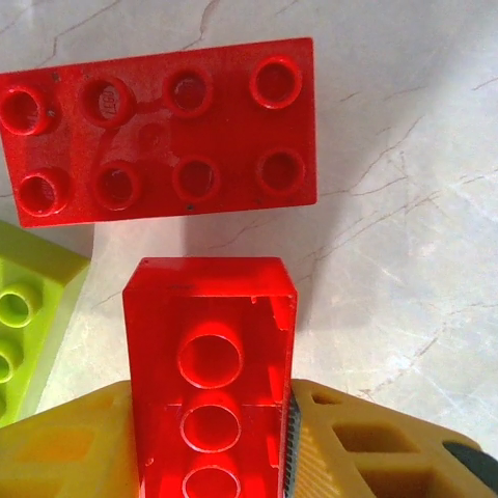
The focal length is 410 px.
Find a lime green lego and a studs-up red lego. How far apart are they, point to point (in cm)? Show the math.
Lime green lego: pixel (0, 287), depth ≈ 9.2 cm
Studs-up red lego: pixel (194, 132), depth ≈ 7.8 cm
Difference across the image ≈ 5.4 cm
Depth difference = 9.2 - 7.8 = 1.4 cm
Distance = √(difference across the image² + depth difference²) = √(5.4² + 1.4²) = 5.6 cm
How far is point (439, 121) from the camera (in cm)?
9.4
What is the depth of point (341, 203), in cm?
10.1
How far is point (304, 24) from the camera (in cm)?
9.0
